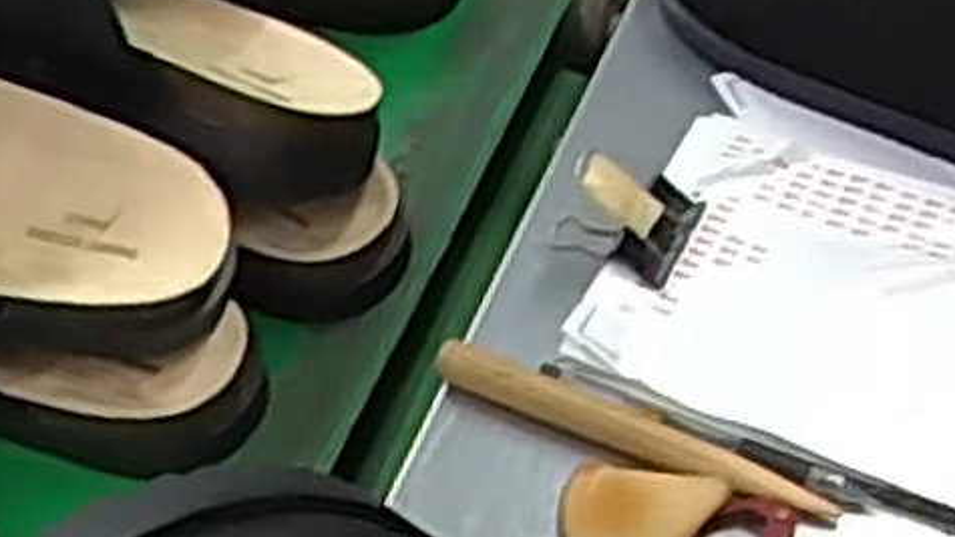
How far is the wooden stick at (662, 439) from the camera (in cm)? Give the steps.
Endpoints: (436, 355), (838, 515)
True span ≈ 16.1 cm
Span in pixels = √((838 - 436)² + (515 - 355)²) = 433 px
Focal length ≈ 1500 px
Depth = focal length × true span / span in pixels = 1500 × 16.1 / 433 = 55.8 cm
